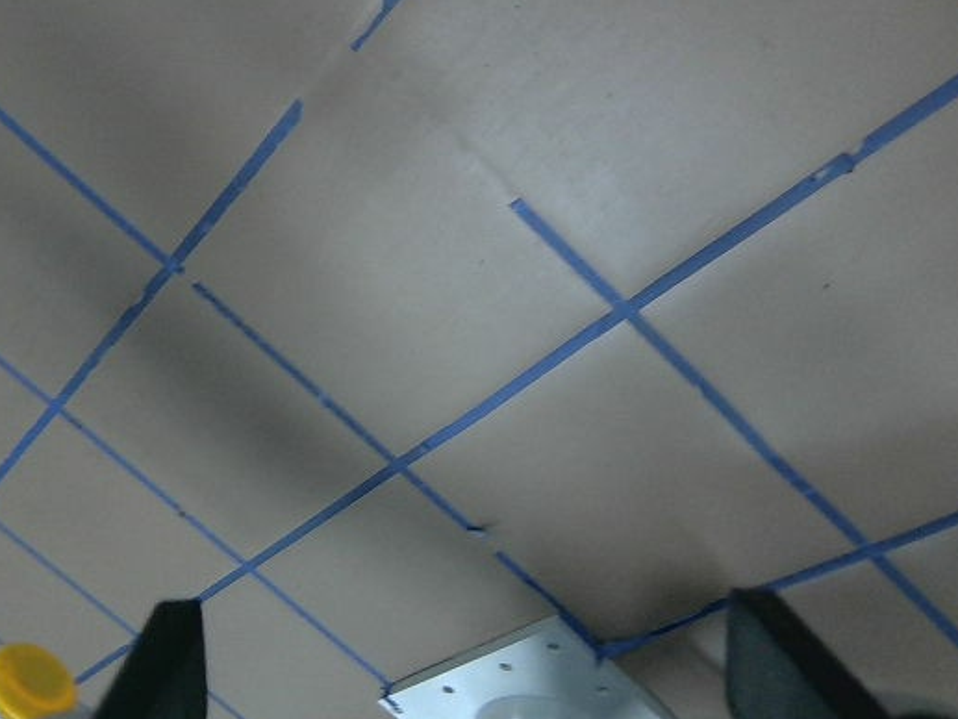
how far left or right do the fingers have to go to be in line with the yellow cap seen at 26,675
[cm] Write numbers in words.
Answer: twenty-one centimetres to the left
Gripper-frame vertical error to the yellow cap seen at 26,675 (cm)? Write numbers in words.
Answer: seventeen centimetres down
